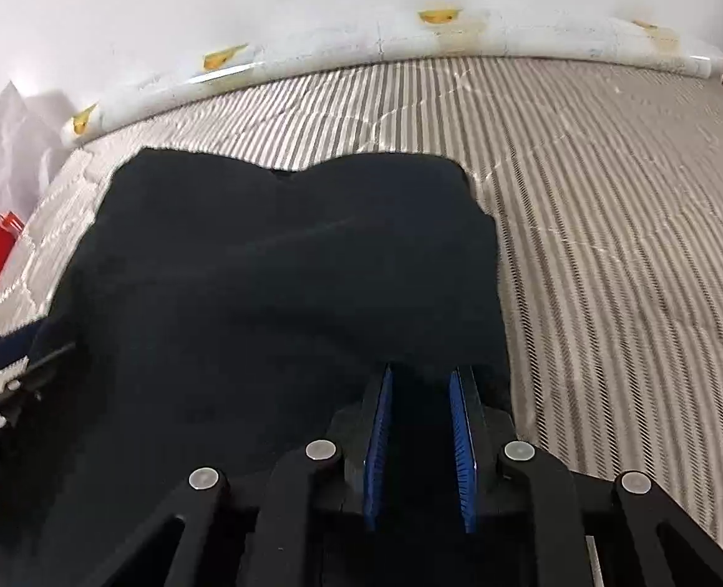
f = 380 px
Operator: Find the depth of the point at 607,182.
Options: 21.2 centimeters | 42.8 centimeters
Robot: 21.2 centimeters
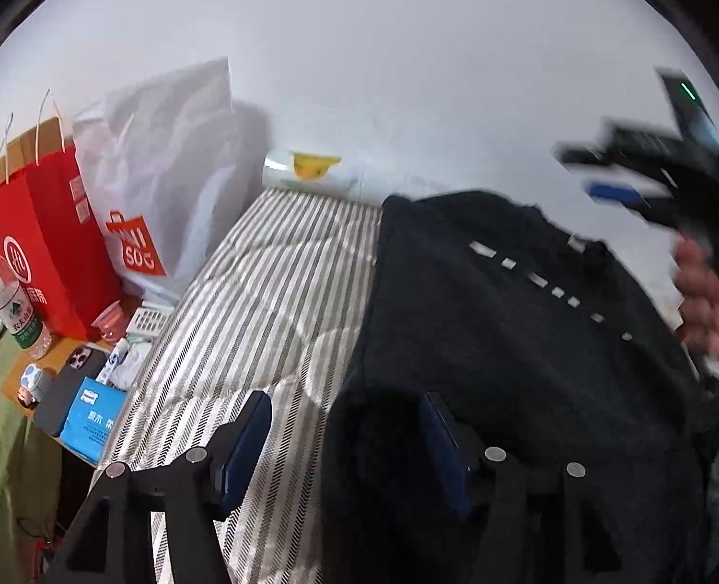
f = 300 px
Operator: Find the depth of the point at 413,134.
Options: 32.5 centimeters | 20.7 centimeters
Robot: 32.5 centimeters
